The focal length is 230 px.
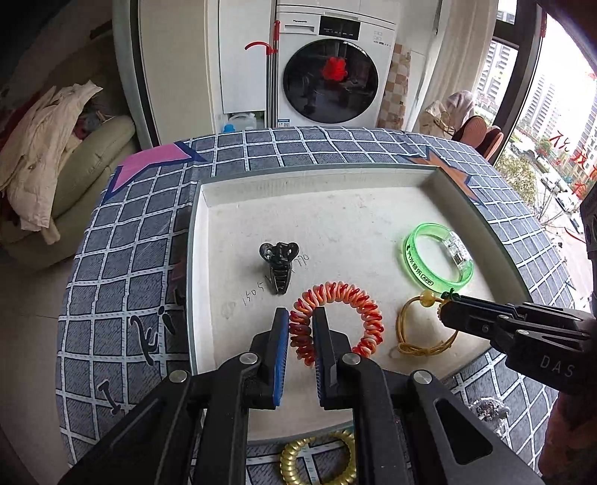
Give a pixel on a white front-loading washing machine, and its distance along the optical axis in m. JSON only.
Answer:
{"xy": [332, 75], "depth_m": 0.865}

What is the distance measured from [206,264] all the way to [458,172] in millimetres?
413

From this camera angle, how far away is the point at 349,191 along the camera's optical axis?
0.243 meters

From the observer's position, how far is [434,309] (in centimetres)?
16.7

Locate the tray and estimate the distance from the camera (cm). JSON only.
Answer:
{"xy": [317, 177], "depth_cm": 22.5}

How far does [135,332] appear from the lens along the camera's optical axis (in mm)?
142

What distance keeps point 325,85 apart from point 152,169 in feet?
3.352

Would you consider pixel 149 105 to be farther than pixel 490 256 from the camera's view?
Yes

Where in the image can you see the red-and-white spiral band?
(338, 323)

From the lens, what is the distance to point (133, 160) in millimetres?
278

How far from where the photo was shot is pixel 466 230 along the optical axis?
22.0 centimetres

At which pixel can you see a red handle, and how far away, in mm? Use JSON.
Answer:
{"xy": [274, 71], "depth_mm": 698}

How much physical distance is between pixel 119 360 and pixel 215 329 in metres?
0.092

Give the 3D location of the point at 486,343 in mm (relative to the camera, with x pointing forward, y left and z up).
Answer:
(142, -162, -77)

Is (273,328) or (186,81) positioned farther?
(186,81)

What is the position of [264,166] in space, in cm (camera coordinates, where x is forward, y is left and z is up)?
(26.9, 4.6, 11.1)

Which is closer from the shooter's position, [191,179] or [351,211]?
[351,211]

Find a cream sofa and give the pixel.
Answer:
(93, 157)

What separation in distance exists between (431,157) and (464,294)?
27.4cm

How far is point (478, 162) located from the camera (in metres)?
0.369

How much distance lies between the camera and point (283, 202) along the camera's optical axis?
0.226 m

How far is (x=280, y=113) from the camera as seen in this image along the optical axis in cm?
102.5
